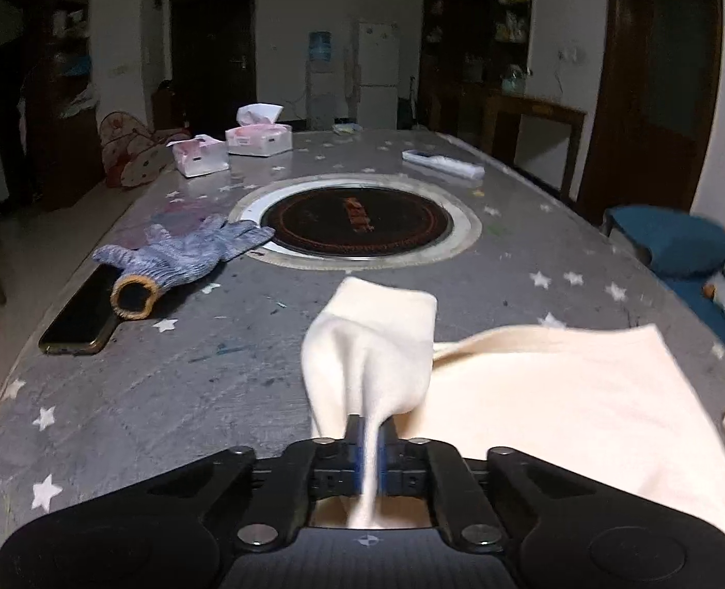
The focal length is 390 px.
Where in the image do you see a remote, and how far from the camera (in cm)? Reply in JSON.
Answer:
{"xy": [443, 163], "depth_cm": 65.3}

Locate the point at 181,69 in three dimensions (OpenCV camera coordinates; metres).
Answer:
(-2.158, -2.752, 3.669)

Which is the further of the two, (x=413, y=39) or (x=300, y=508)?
(x=413, y=39)

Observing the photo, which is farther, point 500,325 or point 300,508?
point 500,325

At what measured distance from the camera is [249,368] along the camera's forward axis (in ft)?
0.809

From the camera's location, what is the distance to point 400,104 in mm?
4272

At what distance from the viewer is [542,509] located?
0.059m

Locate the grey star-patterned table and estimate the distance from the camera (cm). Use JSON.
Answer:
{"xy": [161, 381], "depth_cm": 23.2}

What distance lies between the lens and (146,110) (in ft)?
10.499

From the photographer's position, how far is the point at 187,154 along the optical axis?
0.628 m

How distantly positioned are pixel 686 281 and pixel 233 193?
1.431 meters

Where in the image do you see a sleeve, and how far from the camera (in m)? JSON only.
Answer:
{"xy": [373, 340], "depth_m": 0.199}

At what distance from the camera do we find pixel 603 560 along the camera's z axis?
1.64 inches

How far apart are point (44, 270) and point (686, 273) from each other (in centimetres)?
318.6

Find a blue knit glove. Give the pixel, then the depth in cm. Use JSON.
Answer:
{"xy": [182, 257], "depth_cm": 34.4}

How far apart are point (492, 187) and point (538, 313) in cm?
36.3

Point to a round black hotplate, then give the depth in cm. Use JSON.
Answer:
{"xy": [358, 221], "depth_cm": 46.0}

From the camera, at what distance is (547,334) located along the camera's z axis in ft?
0.836

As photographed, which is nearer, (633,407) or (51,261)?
(633,407)

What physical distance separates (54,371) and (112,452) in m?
0.114

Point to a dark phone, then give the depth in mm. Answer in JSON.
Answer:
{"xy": [84, 314], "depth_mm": 280}

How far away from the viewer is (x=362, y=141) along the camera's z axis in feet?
2.803

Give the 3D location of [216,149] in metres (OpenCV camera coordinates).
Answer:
(-0.268, -0.272, 0.637)
